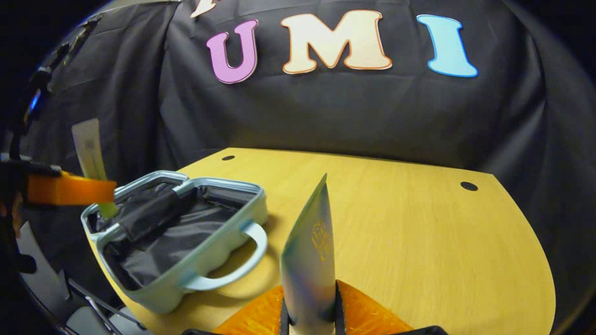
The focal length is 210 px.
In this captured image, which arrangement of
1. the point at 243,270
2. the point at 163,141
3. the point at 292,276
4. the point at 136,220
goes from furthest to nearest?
the point at 163,141 > the point at 136,220 > the point at 243,270 > the point at 292,276

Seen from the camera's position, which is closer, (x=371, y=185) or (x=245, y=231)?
(x=245, y=231)

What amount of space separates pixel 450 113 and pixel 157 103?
4.068 ft

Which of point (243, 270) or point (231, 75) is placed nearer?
point (243, 270)

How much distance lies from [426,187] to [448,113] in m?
0.298

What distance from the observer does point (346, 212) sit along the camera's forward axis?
0.403m

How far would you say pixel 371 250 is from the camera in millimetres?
295

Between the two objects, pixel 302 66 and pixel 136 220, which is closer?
pixel 136 220

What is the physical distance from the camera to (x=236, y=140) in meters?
0.879

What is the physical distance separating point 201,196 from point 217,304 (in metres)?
0.309

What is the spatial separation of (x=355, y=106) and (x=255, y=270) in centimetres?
60.1

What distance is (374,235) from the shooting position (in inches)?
12.85

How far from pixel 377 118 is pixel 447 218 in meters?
0.416

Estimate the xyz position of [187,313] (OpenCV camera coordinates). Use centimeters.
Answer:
(-16.2, 22.3, 18.9)

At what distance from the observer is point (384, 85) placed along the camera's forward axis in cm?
57.2

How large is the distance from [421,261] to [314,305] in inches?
10.49

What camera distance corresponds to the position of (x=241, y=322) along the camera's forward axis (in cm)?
7.4

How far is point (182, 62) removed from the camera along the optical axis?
0.788 metres

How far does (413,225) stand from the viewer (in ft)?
1.106

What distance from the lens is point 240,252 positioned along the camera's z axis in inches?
12.39

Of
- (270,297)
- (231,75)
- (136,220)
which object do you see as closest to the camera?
(270,297)

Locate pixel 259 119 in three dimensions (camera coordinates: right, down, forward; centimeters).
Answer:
(-15.1, -21.7, 79.0)

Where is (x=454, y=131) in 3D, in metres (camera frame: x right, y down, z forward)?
(0.500, -0.152, 0.524)
